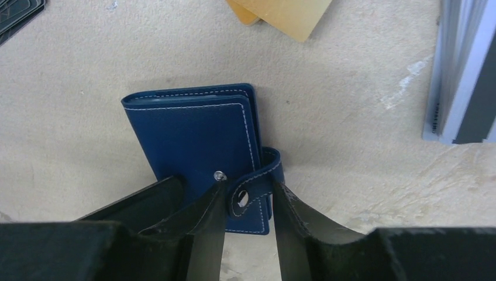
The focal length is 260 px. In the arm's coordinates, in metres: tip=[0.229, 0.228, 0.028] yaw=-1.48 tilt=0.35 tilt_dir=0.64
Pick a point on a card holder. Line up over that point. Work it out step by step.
Card holder: at (195, 123)
Going straight down, the gripper lands at: (249, 188)
Offset right in the image ~ -0.031 m
Offset up in the image ~ 0.038 m
Image right, in the arm's axes = (cos(yaw), sin(yaw)) = (cos(-1.48), sin(-1.48)) = (0.091, -0.996)
Image up, in the arm's axes = (-sin(yaw), cos(yaw)) = (0.996, 0.091)
Move = offset right * image right + offset up * image up = -0.031 * (0.091, -0.996) + 0.038 * (0.996, 0.091) = (0.035, 0.034) m
Target = tip + move = (0.229, 0.228) + (0.035, 0.034) = (0.264, 0.262) m
Distance to move = sqrt(0.035**2 + 0.034**2) = 0.049 m
Lined up before the move (within 0.02 m)? 0.049 >= 0.02, so no
